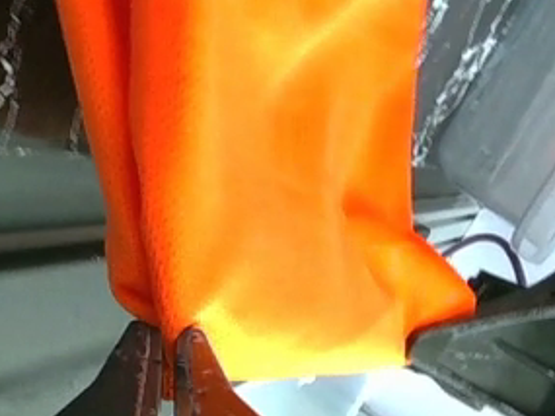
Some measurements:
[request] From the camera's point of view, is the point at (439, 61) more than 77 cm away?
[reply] no
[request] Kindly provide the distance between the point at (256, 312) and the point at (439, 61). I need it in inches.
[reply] approx. 14.2 in
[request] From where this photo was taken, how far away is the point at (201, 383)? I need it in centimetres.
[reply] approx. 10.2 cm
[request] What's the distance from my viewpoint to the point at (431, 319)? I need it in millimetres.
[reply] approx. 315 mm
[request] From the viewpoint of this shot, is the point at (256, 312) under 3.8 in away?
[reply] no
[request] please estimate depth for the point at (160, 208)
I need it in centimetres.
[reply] approx. 14.6 cm
